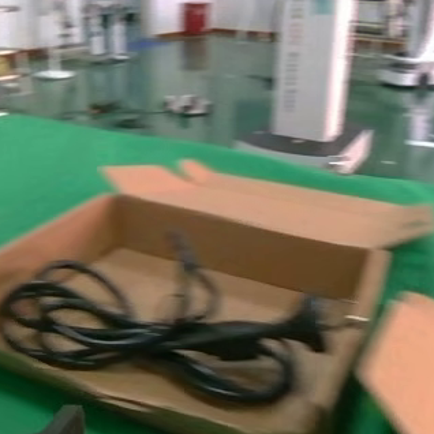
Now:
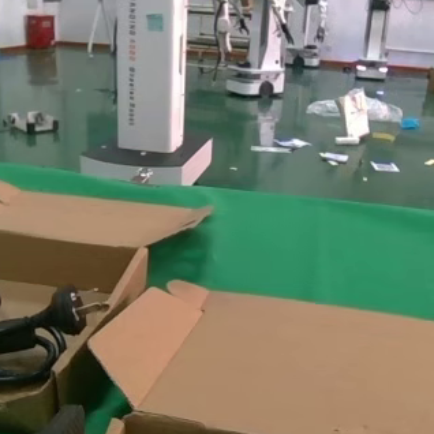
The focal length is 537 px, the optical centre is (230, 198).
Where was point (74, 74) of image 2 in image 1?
[224, 60]
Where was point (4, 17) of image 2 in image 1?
[164, 4]
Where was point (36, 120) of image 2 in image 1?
[191, 104]
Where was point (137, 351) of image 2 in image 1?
[417, 390]
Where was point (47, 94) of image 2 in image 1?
[198, 79]
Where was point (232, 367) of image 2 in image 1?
out of view
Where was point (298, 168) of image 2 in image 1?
out of view
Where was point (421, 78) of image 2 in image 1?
out of view
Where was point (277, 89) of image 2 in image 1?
out of view
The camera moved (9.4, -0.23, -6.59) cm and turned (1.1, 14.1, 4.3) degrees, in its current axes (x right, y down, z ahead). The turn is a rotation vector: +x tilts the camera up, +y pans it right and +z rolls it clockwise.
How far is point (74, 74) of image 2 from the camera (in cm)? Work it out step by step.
Same point in image 1: (224, 60)
Lens distortion: small
Without the rotation = (224, 60) rotated by (-1.1, -14.1, -4.3) degrees = (79, 72)
Disparity in x = 79 - 74 = 5 px, too small to triangulate
Depth: about 611.3 cm
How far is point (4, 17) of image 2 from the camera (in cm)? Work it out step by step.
Same point in image 1: (164, 4)
Lens distortion: small
Without the rotation = (164, 4) rotated by (-1.1, -14.1, -4.3) degrees = (8, 14)
Disparity in x = 8 - 4 = 4 px, too small to triangulate
Depth: about 660.1 cm
